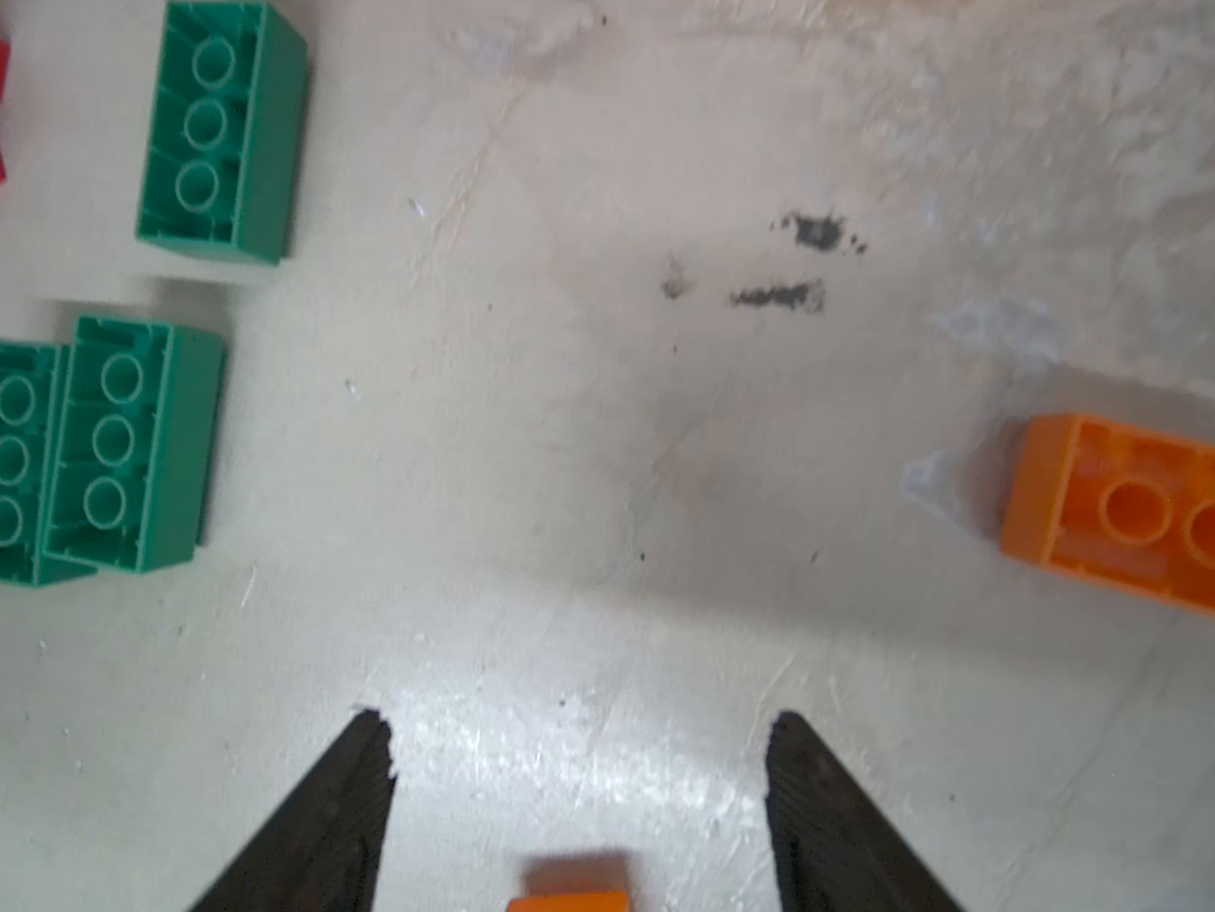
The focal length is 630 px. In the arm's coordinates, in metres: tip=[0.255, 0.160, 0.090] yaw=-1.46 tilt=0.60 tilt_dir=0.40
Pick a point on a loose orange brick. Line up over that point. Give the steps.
Loose orange brick: pixel (1168, 520)
Where the gripper would land: (626, 638)
Error right in the image ≈ 0.115 m
Error up in the image ≈ 0.030 m
Image right, in the arm's axes = (cos(yaw), sin(yaw)) = (cos(-1.46), sin(-1.46)) = (0.111, -0.994)
Image up, in the arm's axes = (-sin(yaw), cos(yaw)) = (0.994, 0.111)
Move = error right × image right + error up × image up = 0.115 × (0.111, -0.994) + 0.030 × (0.994, 0.111) = (0.043, -0.111) m
Goal = tip + move = (0.255, 0.160) + (0.043, -0.111) = (0.298, 0.049) m
Distance to move = √(0.043² + (-0.111)²) = 0.119 m
Lined up before moving (within 0.02 m)? 0.119 ≥ 0.02, so no
